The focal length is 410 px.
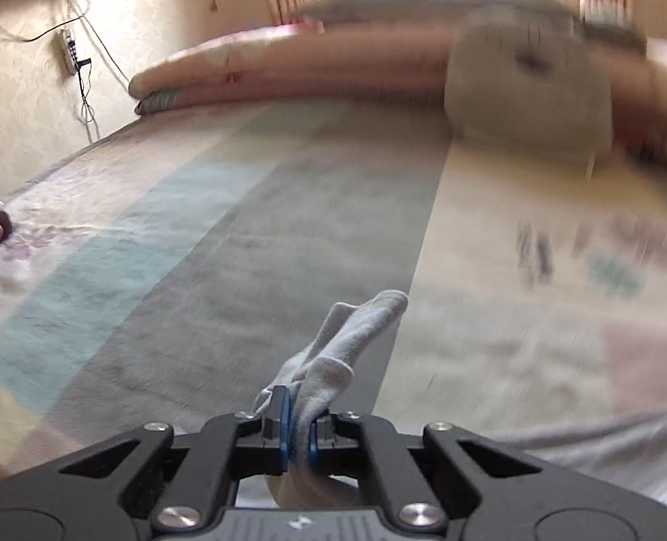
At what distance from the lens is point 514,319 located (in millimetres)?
316

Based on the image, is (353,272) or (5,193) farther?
(5,193)

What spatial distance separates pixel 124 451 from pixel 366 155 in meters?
0.590

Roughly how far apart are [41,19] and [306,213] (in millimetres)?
1565

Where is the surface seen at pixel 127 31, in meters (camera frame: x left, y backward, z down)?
(0.946, -1.534, -1.170)

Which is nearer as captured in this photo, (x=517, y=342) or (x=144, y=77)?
(x=517, y=342)

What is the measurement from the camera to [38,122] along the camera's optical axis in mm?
1214

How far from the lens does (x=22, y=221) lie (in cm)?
57.1

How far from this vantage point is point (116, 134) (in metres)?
0.959

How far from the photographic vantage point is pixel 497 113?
0.593 meters

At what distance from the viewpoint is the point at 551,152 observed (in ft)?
1.837

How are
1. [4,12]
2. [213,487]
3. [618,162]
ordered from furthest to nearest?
[4,12]
[618,162]
[213,487]

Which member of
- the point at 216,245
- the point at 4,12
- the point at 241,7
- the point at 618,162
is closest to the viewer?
the point at 216,245

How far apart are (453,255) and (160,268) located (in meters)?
0.301

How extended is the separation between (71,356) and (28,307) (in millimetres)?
131

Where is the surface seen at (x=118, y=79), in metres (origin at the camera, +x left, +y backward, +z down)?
(0.966, -1.560, -0.906)

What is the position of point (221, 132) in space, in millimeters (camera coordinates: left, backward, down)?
(226, -792, -289)

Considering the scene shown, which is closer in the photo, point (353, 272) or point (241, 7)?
point (353, 272)

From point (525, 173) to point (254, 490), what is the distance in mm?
554

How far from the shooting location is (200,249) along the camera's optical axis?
432 mm

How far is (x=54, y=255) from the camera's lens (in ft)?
1.502

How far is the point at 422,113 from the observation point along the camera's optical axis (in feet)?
2.663

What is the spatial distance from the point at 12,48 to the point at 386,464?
1744 millimetres
